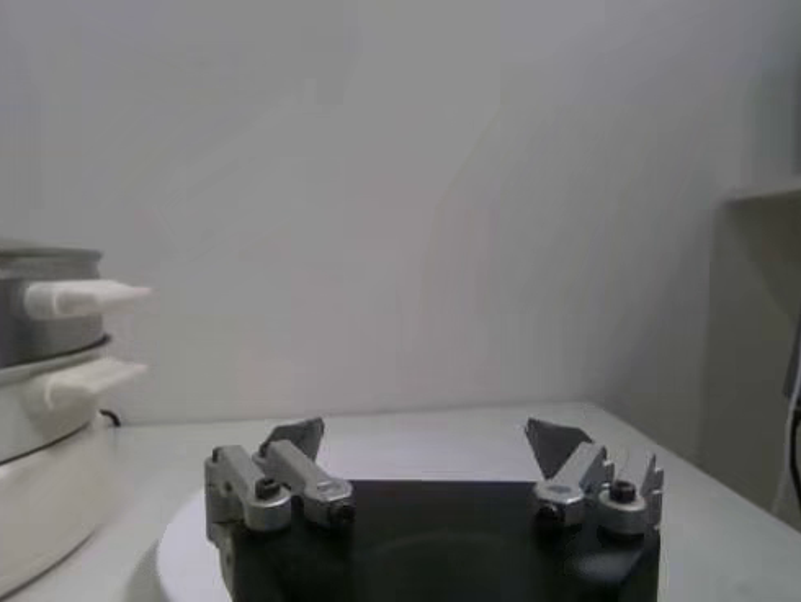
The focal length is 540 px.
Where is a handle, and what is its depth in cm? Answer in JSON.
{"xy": [59, 300], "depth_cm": 33.8}
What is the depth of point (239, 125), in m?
0.679
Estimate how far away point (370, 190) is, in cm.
70.0
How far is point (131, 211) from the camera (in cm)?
68.1
